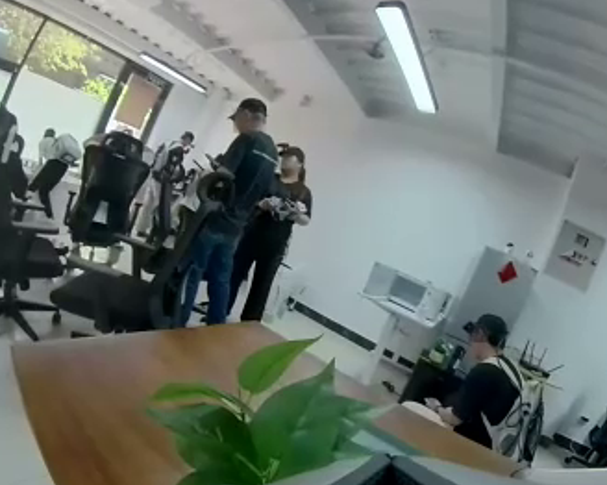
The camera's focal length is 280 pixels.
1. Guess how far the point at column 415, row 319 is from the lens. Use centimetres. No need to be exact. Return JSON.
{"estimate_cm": 178}
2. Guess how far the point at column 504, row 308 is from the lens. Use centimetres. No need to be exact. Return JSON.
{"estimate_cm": 190}
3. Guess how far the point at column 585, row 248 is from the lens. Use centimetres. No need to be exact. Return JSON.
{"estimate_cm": 191}
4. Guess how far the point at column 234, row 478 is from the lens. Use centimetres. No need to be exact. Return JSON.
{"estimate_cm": 17}
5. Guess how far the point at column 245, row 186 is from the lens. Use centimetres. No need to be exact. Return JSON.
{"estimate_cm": 182}
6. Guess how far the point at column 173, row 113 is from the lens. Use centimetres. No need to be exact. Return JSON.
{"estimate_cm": 505}
